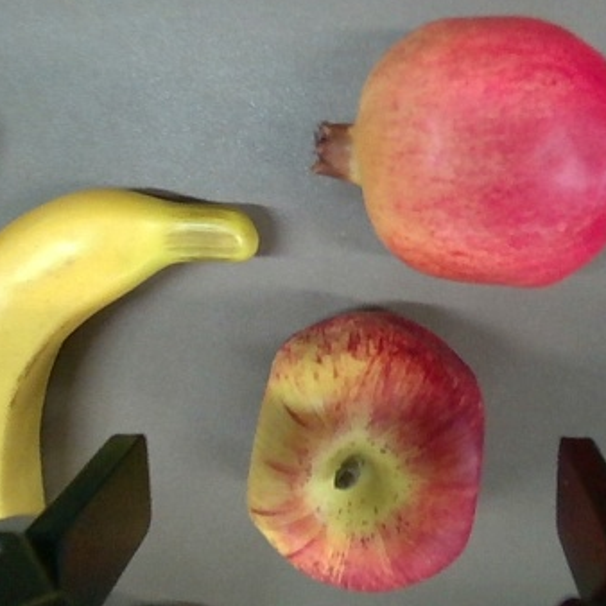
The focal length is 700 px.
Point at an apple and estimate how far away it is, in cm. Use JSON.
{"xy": [368, 449], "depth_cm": 17.7}
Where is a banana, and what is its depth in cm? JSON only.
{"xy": [17, 355], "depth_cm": 20.9}
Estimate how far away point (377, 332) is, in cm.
19.3
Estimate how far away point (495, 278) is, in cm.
18.0
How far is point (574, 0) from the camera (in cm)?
22.3
